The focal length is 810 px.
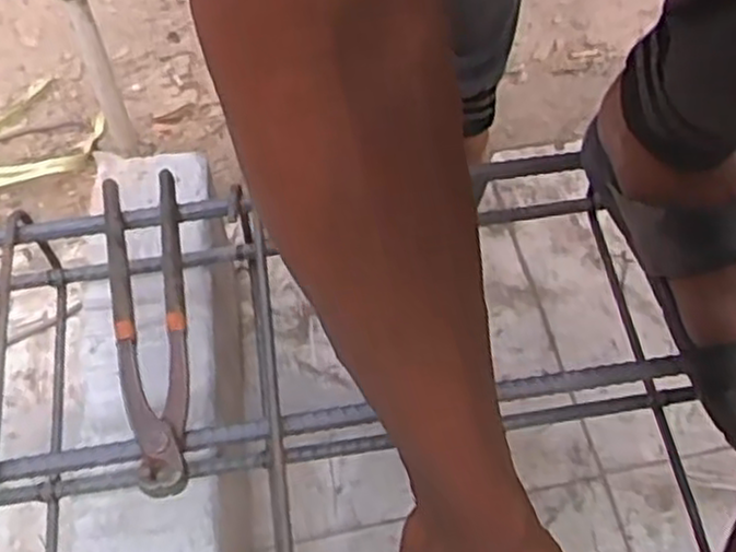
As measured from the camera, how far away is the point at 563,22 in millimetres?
1101

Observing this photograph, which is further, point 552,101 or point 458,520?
point 552,101

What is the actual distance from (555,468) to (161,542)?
0.367 metres

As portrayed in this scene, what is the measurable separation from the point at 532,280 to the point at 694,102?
17.02 inches

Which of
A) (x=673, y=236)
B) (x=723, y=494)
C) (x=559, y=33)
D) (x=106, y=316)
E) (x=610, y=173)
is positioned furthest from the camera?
(x=559, y=33)

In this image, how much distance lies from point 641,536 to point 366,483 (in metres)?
0.241

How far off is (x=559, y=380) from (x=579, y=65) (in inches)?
25.70

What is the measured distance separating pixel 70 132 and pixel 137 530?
62.5cm

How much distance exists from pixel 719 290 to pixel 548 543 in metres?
0.202

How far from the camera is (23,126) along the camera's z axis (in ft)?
3.288

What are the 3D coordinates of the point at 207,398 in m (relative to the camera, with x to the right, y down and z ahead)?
(-0.114, 0.087, 0.572)

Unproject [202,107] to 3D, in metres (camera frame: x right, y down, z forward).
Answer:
(-0.211, -0.215, 1.032)

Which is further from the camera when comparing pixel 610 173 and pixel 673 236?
pixel 610 173

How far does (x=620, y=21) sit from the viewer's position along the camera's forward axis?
109.7 centimetres

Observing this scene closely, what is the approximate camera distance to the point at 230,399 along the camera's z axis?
0.743m

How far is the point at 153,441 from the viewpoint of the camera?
459 mm

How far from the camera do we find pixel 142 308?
24.07 inches

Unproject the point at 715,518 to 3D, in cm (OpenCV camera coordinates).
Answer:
(29.8, 20.8, 71.0)

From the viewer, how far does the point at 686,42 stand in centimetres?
40.9

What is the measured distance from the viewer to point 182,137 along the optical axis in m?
0.980

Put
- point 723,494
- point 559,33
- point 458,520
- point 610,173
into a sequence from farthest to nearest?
1. point 559,33
2. point 723,494
3. point 610,173
4. point 458,520

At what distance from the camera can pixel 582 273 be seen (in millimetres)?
834

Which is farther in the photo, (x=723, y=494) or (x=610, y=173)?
(x=723, y=494)
